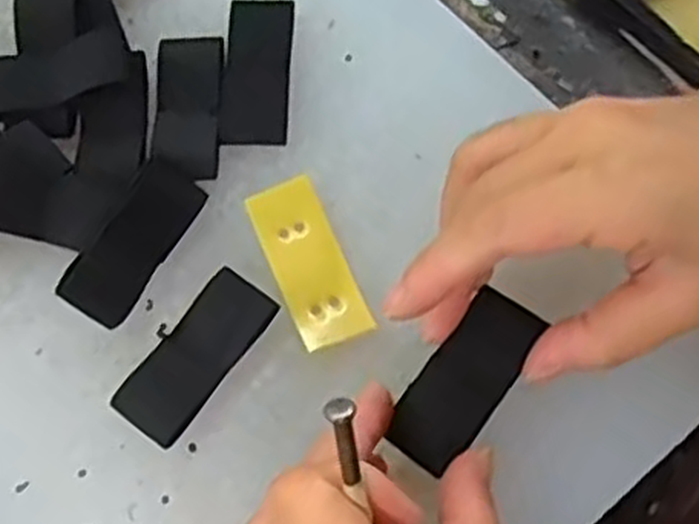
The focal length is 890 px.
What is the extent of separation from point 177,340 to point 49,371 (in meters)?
0.045

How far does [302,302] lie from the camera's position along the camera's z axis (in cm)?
31.0

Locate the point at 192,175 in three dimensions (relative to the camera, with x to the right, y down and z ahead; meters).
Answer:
(-0.058, -0.032, 0.323)

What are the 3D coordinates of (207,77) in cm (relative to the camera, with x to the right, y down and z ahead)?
(-5.4, -7.1, 33.8)

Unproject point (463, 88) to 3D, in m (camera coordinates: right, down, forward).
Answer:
(0.043, -0.066, 0.340)

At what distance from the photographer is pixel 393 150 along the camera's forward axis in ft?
1.098

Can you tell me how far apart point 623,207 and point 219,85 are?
0.163m

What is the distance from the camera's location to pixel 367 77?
344mm

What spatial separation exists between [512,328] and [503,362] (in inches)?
0.50

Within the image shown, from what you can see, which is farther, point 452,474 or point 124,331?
point 124,331

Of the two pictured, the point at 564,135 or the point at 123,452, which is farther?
the point at 123,452

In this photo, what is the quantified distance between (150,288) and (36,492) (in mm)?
78

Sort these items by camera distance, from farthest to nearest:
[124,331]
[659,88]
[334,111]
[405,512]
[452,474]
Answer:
[659,88] → [334,111] → [124,331] → [452,474] → [405,512]

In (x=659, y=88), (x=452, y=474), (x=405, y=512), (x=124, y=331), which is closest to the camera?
(x=405, y=512)

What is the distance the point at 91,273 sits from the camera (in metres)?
0.304

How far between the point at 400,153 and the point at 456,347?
0.266 feet

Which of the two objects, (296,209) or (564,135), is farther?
(296,209)

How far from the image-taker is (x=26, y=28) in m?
0.336

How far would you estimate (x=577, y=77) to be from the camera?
0.366 m

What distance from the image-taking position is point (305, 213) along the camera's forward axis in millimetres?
322

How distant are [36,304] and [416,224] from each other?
0.139 metres

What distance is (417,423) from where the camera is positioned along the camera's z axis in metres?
0.287

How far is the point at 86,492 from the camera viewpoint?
290mm
